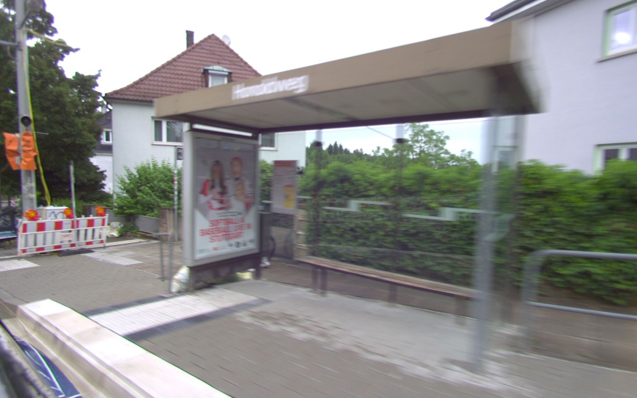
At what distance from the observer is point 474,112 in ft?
12.3

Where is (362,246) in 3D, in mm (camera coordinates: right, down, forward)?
(889, 930, 6832)

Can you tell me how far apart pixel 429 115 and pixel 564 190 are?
2549 mm

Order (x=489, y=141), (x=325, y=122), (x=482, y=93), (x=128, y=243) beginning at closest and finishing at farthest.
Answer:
(x=489, y=141), (x=482, y=93), (x=325, y=122), (x=128, y=243)

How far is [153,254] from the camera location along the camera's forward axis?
935cm

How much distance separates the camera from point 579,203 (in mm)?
4844

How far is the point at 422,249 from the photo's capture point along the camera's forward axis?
6.17 m

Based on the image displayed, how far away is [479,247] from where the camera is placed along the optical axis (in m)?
5.63

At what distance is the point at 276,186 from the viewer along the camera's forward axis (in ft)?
17.9

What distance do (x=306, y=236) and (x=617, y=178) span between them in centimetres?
543

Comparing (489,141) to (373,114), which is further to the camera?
(373,114)

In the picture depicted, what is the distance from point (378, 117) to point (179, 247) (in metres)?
8.07

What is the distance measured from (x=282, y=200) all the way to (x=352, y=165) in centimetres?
231

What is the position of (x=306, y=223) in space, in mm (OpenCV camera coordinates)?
(-269, 549, 7840)

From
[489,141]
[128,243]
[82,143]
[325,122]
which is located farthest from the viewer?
[82,143]

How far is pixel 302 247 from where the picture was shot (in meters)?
7.96

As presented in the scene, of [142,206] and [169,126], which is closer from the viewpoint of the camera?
[142,206]

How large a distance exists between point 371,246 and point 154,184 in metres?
9.01

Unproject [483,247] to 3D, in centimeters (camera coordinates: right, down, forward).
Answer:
(273, 78, 565)

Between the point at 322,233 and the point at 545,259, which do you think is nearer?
the point at 545,259

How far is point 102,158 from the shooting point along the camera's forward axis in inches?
1399

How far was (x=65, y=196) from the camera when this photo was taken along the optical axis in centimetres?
2104

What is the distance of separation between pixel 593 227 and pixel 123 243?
12.9 metres
